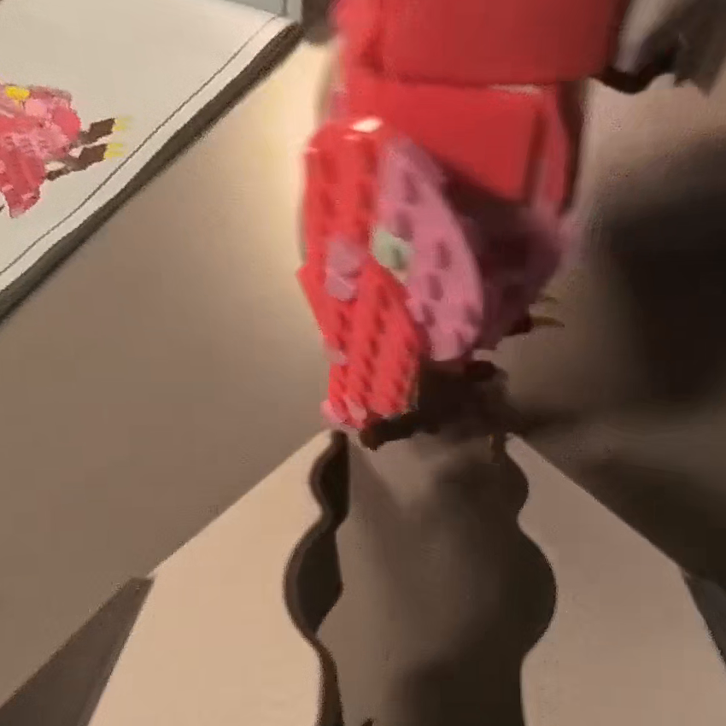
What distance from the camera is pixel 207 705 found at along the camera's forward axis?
7.1 cm

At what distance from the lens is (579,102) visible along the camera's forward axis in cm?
12.2

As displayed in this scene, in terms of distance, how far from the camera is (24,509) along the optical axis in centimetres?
19.6

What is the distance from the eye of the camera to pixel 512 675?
146 millimetres

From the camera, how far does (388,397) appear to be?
0.501ft

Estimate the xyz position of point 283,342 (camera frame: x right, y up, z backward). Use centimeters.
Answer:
(-2.2, 0.3, -21.9)

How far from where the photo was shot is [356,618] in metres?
0.161

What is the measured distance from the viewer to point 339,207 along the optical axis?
131 mm

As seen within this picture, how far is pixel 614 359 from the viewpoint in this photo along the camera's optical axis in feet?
0.646

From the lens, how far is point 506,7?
0.353 feet
